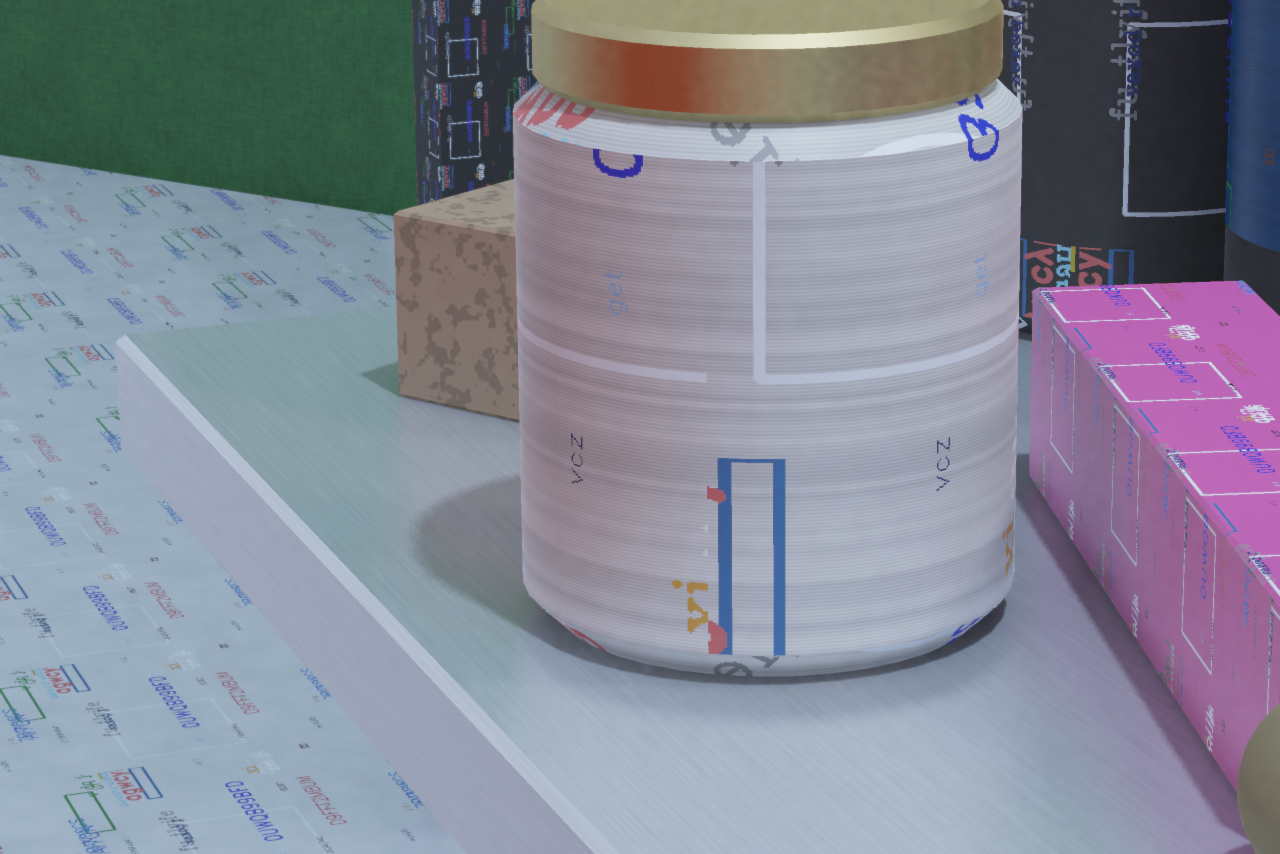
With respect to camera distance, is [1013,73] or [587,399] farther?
[1013,73]

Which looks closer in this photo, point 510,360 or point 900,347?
point 900,347

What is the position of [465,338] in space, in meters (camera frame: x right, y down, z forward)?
(-0.037, -0.019, 0.800)

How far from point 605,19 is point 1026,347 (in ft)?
0.81

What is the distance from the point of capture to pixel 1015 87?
0.84 meters

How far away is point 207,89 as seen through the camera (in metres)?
4.60

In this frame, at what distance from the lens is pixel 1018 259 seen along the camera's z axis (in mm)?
658

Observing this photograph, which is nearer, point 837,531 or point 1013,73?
point 837,531

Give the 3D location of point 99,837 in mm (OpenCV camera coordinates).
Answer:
(-383, 291, 2650)

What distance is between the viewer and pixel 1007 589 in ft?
2.19

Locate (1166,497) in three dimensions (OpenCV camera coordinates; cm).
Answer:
(8.9, 1.2, 63.2)

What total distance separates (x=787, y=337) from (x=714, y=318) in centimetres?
1.3

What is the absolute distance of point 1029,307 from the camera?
85.1 cm

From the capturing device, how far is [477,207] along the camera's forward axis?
2.648 ft

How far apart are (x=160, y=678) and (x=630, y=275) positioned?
7.785ft

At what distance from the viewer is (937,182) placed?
625mm

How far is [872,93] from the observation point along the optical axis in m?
0.62

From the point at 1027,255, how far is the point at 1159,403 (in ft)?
0.62

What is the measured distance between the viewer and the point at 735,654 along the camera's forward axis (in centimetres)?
63.9

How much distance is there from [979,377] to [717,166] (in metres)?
0.06

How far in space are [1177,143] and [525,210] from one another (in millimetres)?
230

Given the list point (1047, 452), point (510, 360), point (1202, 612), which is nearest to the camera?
point (1202, 612)

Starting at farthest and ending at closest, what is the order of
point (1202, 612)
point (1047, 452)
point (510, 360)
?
point (510, 360), point (1047, 452), point (1202, 612)
